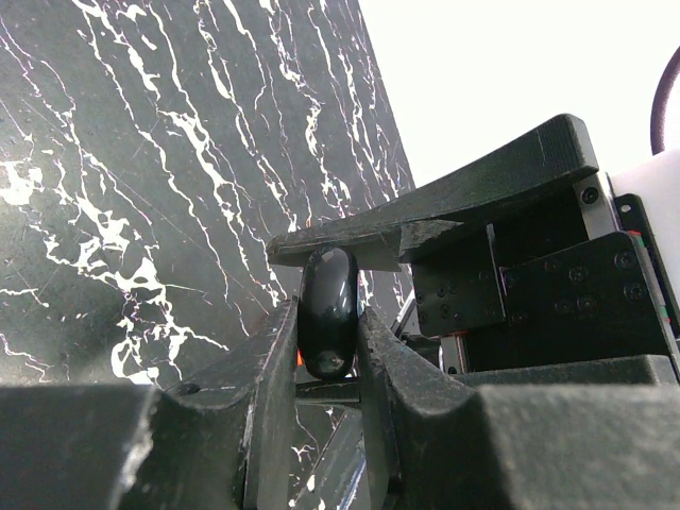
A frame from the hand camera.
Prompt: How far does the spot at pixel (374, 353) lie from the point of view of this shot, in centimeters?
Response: 10.8

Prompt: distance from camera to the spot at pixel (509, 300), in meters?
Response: 0.163

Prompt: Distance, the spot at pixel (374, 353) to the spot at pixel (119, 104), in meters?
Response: 0.248

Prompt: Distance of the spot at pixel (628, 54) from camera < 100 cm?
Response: Yes

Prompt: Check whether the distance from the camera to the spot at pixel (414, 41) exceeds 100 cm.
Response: No

